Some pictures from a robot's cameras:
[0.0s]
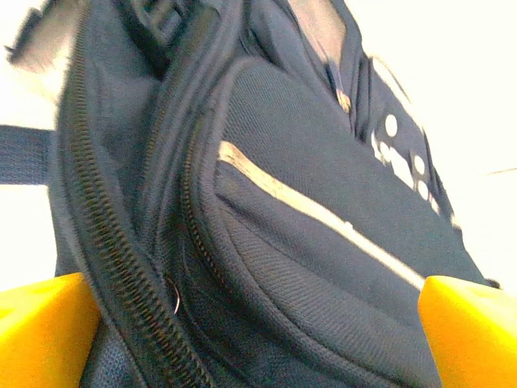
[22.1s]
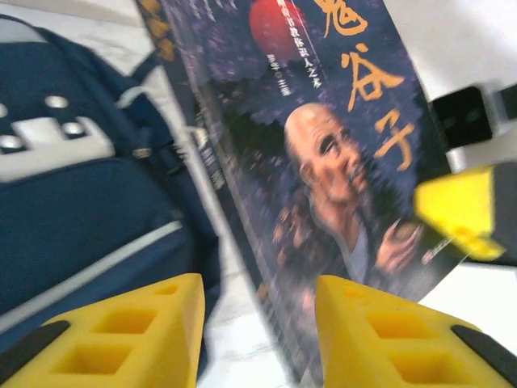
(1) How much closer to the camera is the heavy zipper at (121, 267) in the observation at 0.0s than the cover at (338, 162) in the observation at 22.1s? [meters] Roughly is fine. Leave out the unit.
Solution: 0.08
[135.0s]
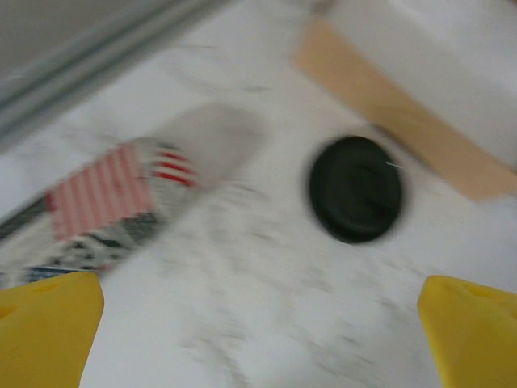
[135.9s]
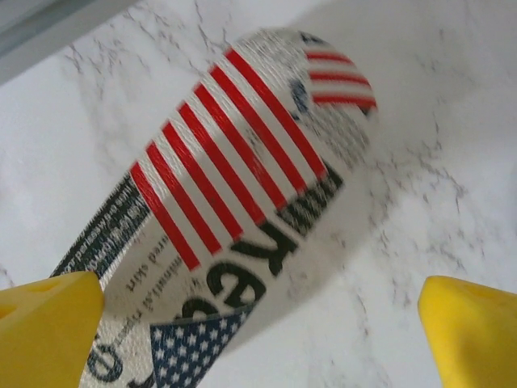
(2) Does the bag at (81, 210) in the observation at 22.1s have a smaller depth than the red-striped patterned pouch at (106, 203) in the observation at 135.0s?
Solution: no
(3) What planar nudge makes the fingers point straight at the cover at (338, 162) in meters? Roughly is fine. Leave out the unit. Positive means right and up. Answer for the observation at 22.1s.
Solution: [+0.04, +0.01]
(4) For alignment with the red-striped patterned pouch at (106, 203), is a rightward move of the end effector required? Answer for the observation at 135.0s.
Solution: no
